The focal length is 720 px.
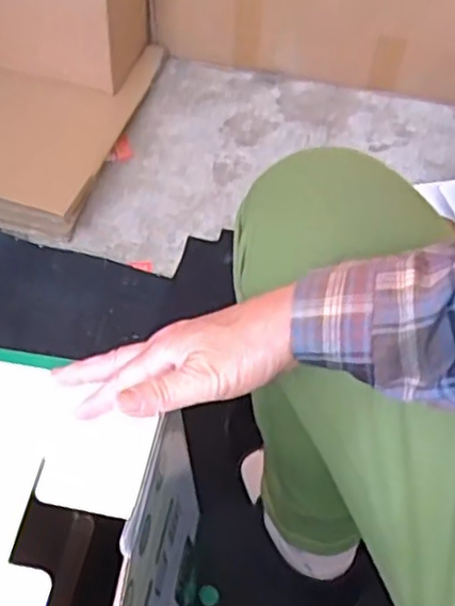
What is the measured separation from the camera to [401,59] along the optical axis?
1.225 metres

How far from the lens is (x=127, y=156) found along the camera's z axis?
110.8cm

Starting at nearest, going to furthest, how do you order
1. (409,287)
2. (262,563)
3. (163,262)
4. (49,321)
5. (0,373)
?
1. (409,287)
2. (0,373)
3. (262,563)
4. (49,321)
5. (163,262)

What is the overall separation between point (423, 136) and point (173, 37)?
1.455 ft

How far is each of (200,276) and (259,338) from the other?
23.11 inches

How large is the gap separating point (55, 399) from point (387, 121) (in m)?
0.817

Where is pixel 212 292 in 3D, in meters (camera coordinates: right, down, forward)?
(-0.021, -0.014, 0.977)

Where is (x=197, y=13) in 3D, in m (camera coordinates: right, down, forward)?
(-0.051, -0.468, 1.183)

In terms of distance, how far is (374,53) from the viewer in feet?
3.996

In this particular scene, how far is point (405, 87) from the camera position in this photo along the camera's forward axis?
4.197 ft

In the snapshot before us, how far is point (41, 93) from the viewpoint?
3.704 feet

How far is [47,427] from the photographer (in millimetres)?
461

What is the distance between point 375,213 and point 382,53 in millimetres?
844

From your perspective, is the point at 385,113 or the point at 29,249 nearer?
the point at 29,249

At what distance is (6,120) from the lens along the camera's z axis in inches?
44.49

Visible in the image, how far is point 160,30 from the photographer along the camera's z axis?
3.970 feet

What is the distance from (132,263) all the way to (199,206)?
140mm

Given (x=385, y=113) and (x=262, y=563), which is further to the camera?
(x=385, y=113)

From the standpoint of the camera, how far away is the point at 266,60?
4.112 ft

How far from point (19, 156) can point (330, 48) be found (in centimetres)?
54.0

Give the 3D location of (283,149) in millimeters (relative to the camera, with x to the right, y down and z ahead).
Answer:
(83, -230, 1105)

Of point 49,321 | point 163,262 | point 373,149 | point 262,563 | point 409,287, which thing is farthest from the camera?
point 373,149
